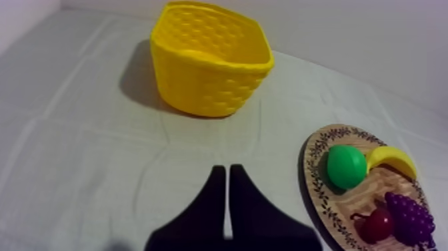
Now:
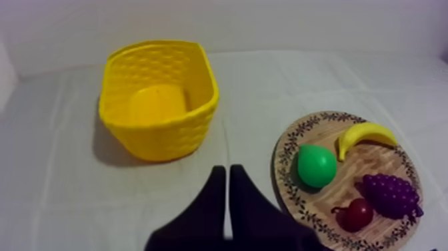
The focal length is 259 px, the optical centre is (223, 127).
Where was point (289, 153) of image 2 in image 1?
[319, 149]
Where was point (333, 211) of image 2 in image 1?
[351, 218]
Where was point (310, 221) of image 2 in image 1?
[330, 219]
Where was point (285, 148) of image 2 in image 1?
[316, 144]
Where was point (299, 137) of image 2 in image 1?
[329, 139]
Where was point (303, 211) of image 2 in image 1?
[326, 206]
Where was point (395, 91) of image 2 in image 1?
[418, 137]
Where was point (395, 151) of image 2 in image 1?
[412, 184]
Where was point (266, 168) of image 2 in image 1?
[294, 157]
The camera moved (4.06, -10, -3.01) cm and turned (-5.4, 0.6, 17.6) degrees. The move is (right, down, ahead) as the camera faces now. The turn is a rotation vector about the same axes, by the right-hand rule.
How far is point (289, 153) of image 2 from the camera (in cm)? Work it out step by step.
Same point in image 1: (319, 149)
Lens distortion: too large to triangulate
Estimated depth ≈ 46.0 cm
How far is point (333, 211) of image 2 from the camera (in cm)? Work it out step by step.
Same point in image 1: (351, 218)
Lens distortion: too large to triangulate
Estimated depth ≈ 38.6 cm
